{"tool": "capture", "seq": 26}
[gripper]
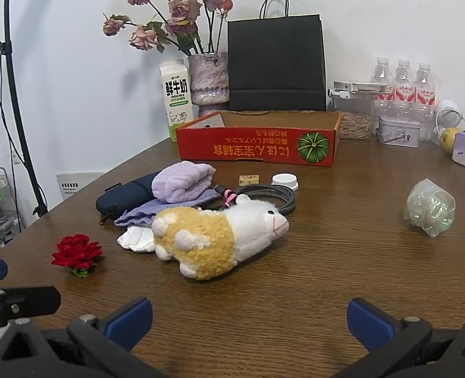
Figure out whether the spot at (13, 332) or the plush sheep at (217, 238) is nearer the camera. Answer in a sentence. That would be the spot at (13, 332).
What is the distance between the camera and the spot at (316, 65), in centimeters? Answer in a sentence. The spot at (316, 65) sits about 66.9cm away.
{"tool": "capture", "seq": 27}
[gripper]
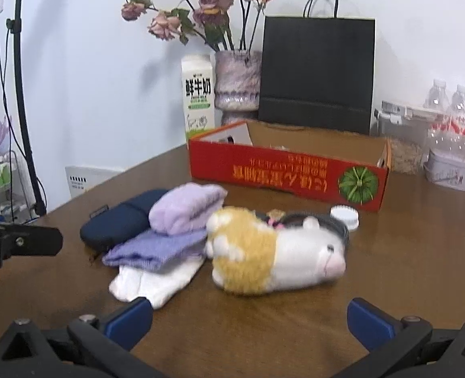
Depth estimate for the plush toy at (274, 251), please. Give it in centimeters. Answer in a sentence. It's 23.1cm away.
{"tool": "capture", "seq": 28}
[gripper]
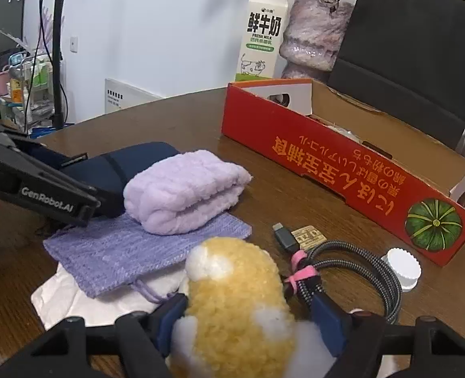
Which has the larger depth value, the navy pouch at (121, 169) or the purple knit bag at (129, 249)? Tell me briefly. The navy pouch.
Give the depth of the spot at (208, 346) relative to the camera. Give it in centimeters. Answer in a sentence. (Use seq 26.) The camera is 20.0cm from the spot at (208, 346).
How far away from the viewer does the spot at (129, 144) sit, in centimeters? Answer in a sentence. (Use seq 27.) It's roughly 102.9cm from the lens.
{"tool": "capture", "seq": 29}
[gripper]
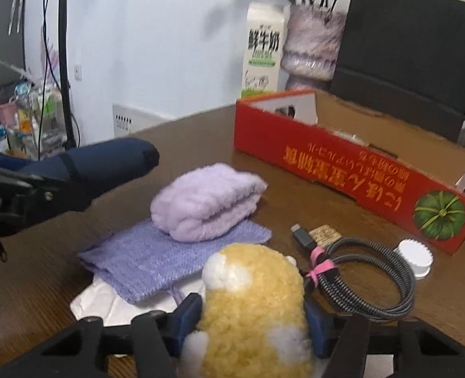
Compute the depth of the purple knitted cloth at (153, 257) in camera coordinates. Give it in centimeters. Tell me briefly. Depth: 19.9cm.
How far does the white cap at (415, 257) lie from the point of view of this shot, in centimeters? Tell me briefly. Approximately 22.7cm.
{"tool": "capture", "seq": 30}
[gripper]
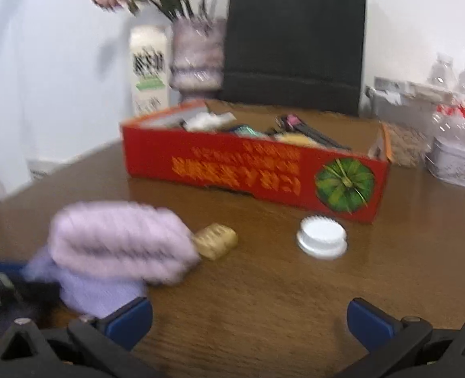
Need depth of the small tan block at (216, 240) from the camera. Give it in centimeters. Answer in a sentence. It's roughly 23.6cm from the lens.
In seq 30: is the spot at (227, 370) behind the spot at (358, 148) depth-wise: no
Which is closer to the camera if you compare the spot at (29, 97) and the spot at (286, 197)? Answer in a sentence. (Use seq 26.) The spot at (286, 197) is in front.
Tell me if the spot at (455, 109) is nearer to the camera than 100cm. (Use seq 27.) yes
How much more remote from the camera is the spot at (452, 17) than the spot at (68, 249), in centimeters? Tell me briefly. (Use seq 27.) Close to 15.3cm.
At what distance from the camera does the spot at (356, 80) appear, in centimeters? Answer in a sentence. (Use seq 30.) The spot at (356, 80) sits about 43.1cm away.
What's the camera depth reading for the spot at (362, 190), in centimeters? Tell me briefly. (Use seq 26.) 42.7cm from the camera.
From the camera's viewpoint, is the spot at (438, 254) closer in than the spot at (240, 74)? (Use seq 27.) yes
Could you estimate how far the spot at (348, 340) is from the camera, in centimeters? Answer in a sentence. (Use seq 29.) The spot at (348, 340) sits about 7.1cm away.
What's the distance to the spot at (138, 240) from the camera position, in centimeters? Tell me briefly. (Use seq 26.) Roughly 33.4cm from the viewpoint.
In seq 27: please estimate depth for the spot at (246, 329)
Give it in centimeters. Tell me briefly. Looks like 21.3cm.
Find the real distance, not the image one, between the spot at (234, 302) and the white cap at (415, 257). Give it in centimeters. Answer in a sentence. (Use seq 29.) That's roughly 20.2cm.
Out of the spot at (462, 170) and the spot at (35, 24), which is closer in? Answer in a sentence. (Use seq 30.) The nearer one is the spot at (462, 170).
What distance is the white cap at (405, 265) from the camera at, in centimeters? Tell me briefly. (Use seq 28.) Roughly 21.8cm.
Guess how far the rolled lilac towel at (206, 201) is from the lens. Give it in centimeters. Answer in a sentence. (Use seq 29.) The rolled lilac towel at (206, 201) sits about 22.6cm away.
